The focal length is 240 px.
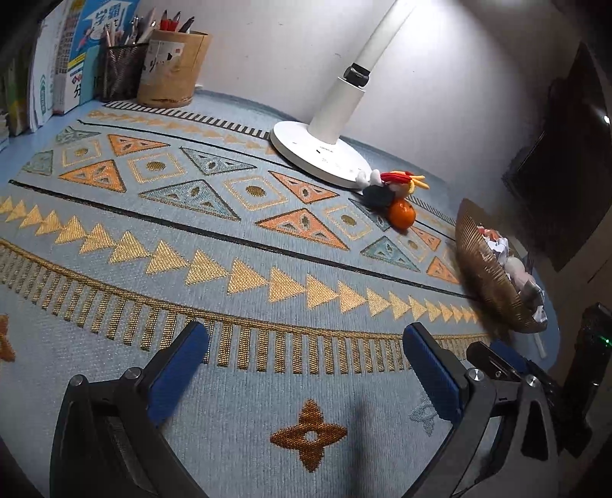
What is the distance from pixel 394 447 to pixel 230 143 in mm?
329

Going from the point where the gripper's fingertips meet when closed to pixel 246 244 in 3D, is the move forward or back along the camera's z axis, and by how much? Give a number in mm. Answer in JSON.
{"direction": "forward", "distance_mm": 35}

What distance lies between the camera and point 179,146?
0.675ft

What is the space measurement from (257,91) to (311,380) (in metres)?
0.409

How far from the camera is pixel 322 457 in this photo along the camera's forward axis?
0.306 ft

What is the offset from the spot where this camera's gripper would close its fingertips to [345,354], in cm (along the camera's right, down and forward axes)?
(2.8, 3.0, 1.2)

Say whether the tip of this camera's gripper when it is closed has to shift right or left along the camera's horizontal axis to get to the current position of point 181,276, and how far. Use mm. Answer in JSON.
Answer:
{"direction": "left", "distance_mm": 74}

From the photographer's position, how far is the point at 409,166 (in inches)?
17.22

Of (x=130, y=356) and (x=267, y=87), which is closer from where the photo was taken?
(x=130, y=356)

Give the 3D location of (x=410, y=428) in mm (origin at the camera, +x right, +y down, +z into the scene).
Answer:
(76, 123, 121)

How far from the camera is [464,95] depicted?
302mm

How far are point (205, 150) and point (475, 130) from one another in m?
0.527

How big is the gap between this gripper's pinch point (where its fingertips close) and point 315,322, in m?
0.023

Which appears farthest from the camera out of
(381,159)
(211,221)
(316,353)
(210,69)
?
(381,159)

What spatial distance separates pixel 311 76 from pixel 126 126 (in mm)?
290

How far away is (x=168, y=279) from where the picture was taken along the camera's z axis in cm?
12.3

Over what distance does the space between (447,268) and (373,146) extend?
10.54 inches

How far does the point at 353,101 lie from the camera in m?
0.278

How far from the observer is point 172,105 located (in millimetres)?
251

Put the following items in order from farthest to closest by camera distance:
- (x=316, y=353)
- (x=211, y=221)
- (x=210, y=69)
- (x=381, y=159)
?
(x=381, y=159)
(x=210, y=69)
(x=211, y=221)
(x=316, y=353)

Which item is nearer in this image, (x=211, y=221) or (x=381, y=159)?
(x=211, y=221)

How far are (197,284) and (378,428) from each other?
14.7cm

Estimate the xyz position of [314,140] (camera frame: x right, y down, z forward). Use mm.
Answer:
(16, -168, 313)

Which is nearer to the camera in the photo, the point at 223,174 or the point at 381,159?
the point at 223,174

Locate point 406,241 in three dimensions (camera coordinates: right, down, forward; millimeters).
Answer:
(130, -18, 276)

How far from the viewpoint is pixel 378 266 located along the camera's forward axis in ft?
0.709

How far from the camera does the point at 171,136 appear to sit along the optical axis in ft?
0.690
